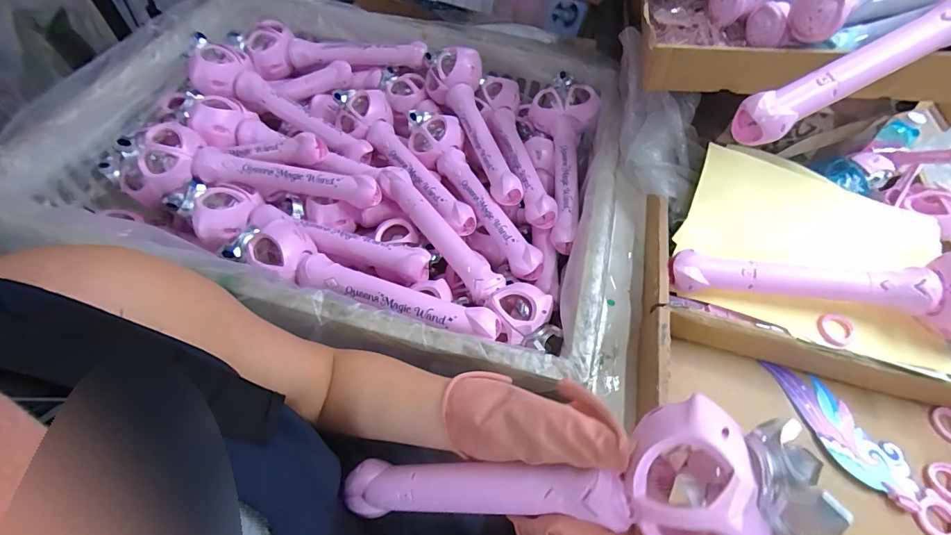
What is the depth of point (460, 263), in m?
0.565
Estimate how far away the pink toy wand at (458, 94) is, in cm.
71.3
